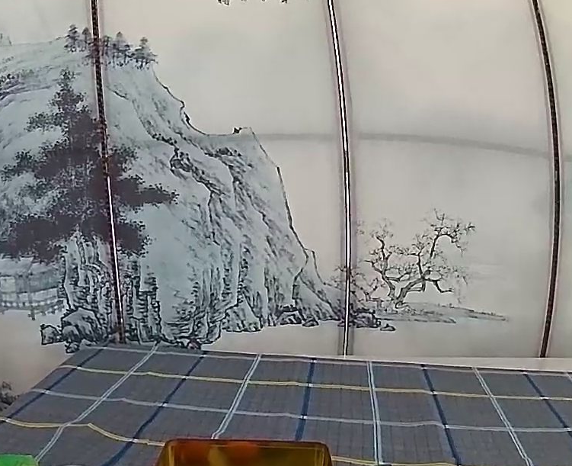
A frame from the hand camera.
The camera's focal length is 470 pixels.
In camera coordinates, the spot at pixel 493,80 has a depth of 94.0 centimeters.
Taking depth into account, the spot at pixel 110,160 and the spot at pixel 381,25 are 65.2 centimeters apart.
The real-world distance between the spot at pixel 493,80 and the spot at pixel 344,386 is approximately 73.0 centimeters.
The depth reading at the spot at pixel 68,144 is 91.6 centimeters.
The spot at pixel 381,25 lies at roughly 94.2 centimeters from the camera.
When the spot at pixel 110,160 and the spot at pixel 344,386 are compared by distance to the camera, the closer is the spot at pixel 344,386.
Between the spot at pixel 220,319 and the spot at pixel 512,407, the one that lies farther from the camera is the spot at pixel 220,319.
